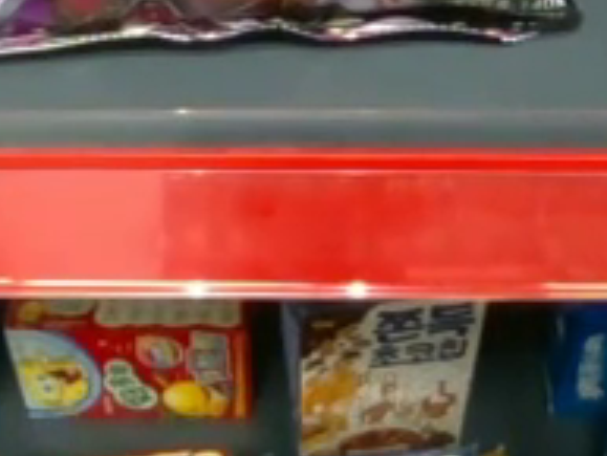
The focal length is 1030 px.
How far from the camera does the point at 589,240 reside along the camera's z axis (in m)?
0.263

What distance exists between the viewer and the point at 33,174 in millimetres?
255

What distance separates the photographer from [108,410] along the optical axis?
2.059 ft

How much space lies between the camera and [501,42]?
0.937ft

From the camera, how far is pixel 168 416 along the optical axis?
2.065ft

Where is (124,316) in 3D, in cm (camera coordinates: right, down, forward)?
(-10.1, 5.1, 58.4)

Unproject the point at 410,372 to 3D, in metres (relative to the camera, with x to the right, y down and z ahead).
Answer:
(0.060, 0.081, 0.574)

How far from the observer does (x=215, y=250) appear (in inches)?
10.32

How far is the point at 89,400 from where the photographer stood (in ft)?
2.042

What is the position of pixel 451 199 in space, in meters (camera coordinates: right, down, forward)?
(0.037, -0.007, 0.258)

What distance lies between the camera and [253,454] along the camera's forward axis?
61.5cm

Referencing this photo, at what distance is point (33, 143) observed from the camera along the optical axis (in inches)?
10.24

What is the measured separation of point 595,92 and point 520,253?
0.156 feet
